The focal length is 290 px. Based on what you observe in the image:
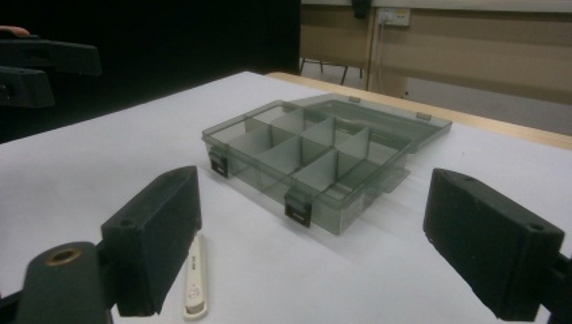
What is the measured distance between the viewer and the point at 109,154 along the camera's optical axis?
1.268 ft

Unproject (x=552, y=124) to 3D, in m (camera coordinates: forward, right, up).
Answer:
(1.290, 1.182, 0.164)

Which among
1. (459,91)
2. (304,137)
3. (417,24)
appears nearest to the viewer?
(304,137)

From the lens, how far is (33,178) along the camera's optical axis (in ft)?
1.128

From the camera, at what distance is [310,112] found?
1.254 ft

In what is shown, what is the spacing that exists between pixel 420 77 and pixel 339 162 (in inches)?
61.09

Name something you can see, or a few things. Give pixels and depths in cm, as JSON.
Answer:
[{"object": "clipper", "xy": [196, 277], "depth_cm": 21.1}]

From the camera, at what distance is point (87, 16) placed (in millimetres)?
696

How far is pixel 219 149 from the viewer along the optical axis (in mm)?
317

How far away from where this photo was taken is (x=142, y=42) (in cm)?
82.4

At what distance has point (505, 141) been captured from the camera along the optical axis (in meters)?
0.377

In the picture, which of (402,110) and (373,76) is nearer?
(402,110)

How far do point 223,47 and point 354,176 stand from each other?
94.9cm

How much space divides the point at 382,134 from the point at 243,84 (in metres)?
0.372

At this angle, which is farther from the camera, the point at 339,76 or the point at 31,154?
the point at 339,76

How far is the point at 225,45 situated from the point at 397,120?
84.5cm

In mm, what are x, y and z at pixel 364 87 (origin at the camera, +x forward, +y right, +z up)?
(1846, 500, 472)

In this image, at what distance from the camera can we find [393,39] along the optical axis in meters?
1.603
